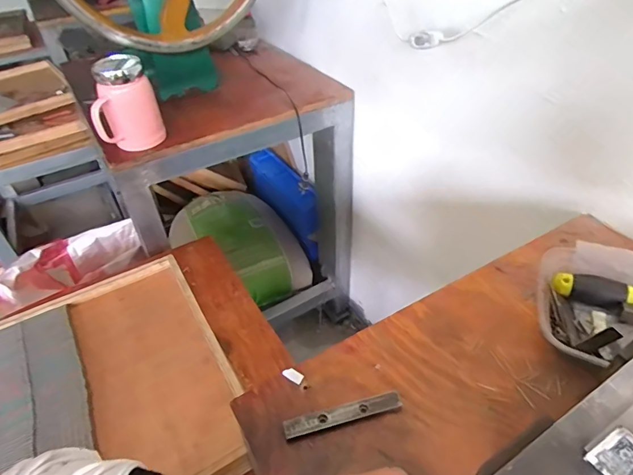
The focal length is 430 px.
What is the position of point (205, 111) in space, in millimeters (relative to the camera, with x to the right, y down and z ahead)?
(-219, -248, 844)

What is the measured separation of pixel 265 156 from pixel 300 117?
1.697 feet

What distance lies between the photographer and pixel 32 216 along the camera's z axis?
5.542 feet

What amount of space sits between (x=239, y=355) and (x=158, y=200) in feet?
3.331

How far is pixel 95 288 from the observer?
0.736m

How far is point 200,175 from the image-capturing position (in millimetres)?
1514

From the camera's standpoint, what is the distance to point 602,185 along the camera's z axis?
551 mm

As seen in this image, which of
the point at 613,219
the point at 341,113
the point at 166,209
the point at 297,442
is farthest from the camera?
the point at 166,209

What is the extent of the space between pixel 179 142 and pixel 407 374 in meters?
0.573

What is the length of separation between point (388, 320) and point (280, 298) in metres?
0.833

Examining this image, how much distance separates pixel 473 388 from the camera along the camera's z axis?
38.5cm

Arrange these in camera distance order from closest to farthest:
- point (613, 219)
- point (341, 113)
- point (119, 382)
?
point (613, 219)
point (119, 382)
point (341, 113)

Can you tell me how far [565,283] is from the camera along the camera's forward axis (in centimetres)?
44.4

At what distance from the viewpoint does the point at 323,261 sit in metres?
1.274

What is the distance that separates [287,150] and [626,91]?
0.910 metres

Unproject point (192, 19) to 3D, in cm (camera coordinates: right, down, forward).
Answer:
(-23.4, -41.0, 80.7)

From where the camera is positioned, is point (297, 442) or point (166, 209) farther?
point (166, 209)

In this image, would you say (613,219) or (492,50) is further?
(492,50)

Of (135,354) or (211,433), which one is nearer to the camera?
(211,433)

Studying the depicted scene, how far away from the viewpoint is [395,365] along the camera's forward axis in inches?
15.93

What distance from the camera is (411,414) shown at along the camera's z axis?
371 millimetres

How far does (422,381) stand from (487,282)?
0.485 feet

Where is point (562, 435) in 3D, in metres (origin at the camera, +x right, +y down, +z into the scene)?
(0.147, 0.118, 0.255)
